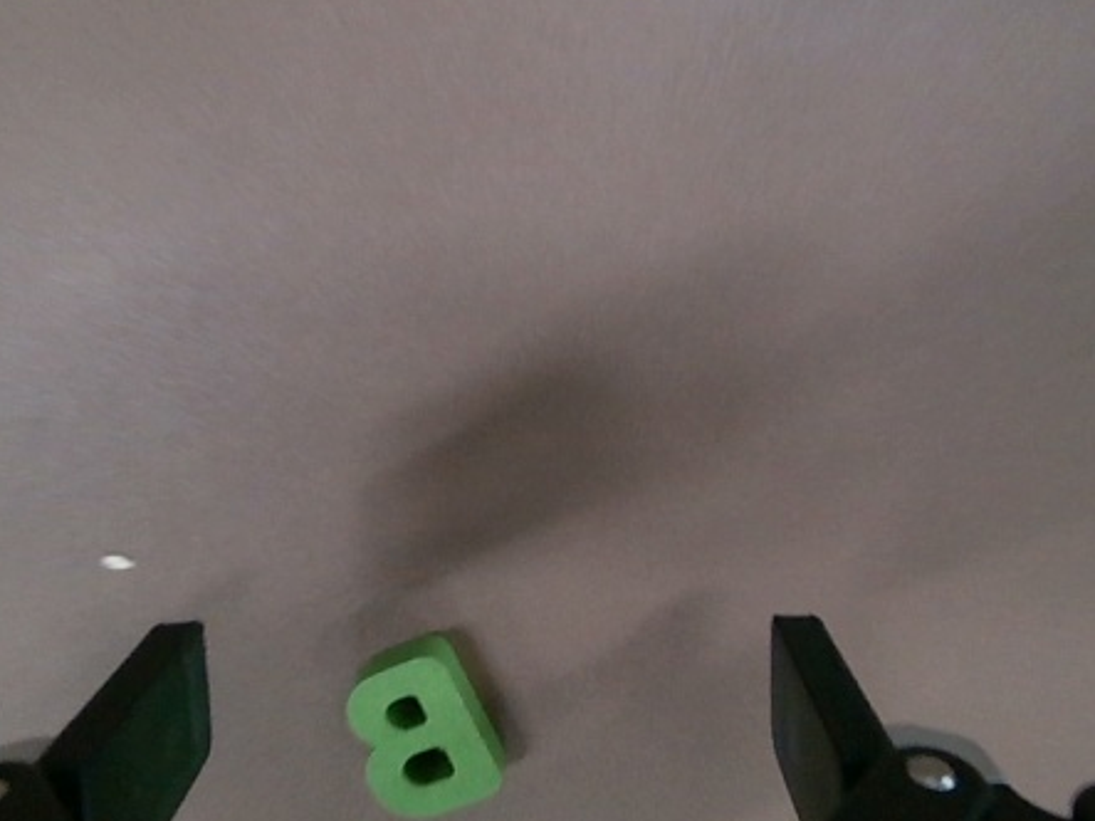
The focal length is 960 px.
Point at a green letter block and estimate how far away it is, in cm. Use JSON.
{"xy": [416, 710], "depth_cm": 18.3}
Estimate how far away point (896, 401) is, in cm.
17.2
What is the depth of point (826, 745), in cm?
11.6
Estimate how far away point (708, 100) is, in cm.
16.5
